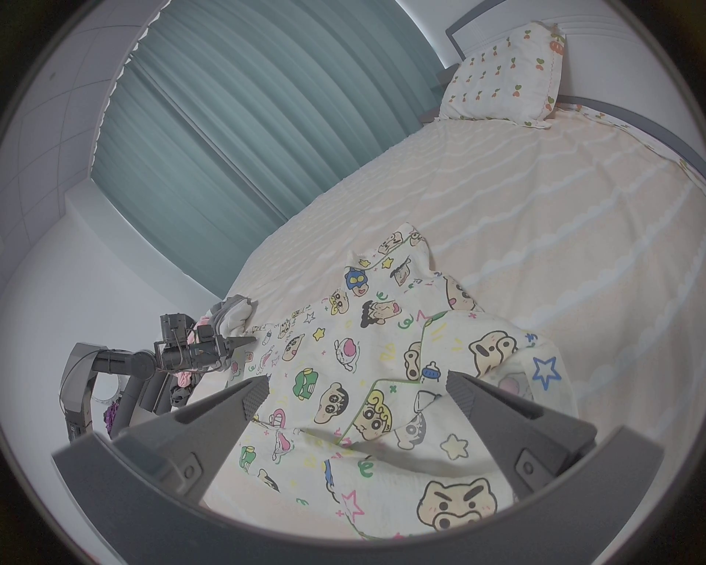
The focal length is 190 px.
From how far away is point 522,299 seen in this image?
151mm

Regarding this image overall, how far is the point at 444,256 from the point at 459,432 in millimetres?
208

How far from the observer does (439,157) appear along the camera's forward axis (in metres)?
0.446

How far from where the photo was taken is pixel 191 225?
1562mm

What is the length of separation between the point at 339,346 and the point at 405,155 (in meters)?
0.737

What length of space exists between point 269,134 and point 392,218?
135.4 cm

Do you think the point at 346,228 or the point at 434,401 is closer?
the point at 434,401

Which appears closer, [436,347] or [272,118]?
[436,347]

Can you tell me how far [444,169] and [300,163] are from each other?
1.235 metres

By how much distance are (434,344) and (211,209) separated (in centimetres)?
205.4

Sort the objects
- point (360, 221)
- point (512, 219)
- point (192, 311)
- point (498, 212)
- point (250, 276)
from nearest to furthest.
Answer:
point (512, 219), point (498, 212), point (360, 221), point (250, 276), point (192, 311)

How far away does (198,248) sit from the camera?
5.783 feet

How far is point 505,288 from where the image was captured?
16.8cm

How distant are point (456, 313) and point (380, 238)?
23.9 cm

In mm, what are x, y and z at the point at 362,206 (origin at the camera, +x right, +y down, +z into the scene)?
(29, -234, 560)

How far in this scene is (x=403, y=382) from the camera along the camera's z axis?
0.567 feet

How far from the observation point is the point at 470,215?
0.848ft

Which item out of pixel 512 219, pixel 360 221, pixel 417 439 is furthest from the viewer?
pixel 360 221

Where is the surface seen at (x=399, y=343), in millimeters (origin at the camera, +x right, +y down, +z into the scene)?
(53, 69, 209)

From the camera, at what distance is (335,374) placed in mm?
233

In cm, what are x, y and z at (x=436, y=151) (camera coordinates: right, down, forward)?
(25.7, -40.4, 48.7)

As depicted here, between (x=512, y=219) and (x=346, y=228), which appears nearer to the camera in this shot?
(x=512, y=219)

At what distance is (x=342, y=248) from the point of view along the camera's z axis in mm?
444
